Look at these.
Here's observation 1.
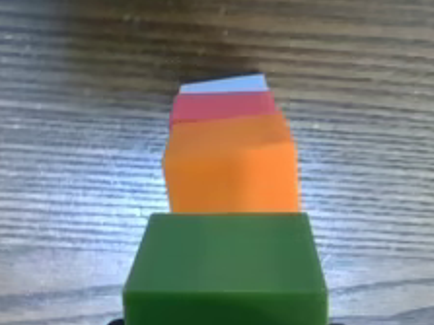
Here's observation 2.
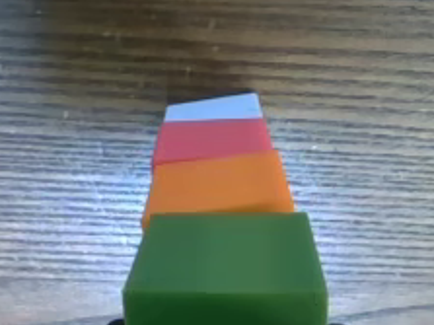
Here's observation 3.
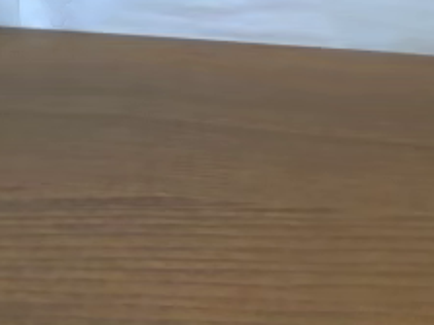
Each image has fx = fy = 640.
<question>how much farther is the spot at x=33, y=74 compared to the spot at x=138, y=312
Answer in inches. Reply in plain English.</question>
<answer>From the camera, the spot at x=33, y=74 is more distant than the spot at x=138, y=312 by 8.8 inches.</answer>
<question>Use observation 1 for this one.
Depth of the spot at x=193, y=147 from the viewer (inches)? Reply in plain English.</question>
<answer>The picture puts the spot at x=193, y=147 at a depth of 5.3 inches.</answer>
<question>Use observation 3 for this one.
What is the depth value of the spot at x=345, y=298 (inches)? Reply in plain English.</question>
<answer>Measured from the camera, the spot at x=345, y=298 is 13.7 inches away.</answer>
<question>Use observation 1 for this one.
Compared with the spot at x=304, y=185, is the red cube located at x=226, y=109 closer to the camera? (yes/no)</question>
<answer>Yes</answer>
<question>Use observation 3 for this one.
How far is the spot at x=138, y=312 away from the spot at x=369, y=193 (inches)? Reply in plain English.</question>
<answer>The estimated distance from the spot at x=369, y=193 to the spot at x=138, y=312 is 7.2 inches.</answer>
